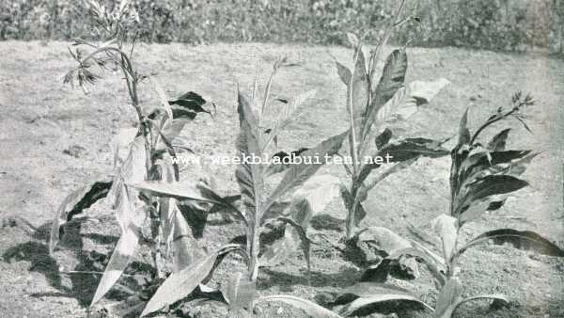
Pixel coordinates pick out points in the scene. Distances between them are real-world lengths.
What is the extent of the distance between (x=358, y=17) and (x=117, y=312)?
5.01 metres

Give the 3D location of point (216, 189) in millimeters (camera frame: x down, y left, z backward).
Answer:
(143, 305, -3148)

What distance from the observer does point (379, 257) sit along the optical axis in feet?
9.94

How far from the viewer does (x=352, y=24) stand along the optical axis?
6789 millimetres

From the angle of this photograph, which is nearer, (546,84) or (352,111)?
(352,111)

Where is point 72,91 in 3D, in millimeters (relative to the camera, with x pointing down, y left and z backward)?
(-485, 1508, -4855)

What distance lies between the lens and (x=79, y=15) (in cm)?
604

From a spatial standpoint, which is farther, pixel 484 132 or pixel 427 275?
pixel 484 132

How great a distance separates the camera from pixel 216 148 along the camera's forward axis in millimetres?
4180

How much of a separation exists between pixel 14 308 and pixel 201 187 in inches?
35.3

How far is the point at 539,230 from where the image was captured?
11.3 feet

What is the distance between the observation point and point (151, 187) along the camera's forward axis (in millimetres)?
2166

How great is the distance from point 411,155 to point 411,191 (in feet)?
3.29

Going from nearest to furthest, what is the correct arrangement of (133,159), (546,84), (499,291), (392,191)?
1. (133,159)
2. (499,291)
3. (392,191)
4. (546,84)

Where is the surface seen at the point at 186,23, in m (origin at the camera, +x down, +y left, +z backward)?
(-1.26, 0.88, -6.24)

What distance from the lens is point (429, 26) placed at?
6.84 m

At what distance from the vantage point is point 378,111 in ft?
9.76

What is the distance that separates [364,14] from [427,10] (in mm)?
683

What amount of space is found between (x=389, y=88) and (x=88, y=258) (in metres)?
1.49

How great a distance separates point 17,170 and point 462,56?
4351 mm

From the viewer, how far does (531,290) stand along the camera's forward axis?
2867mm

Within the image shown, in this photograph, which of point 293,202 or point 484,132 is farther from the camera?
point 484,132

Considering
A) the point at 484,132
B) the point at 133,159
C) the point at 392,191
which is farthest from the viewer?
the point at 484,132
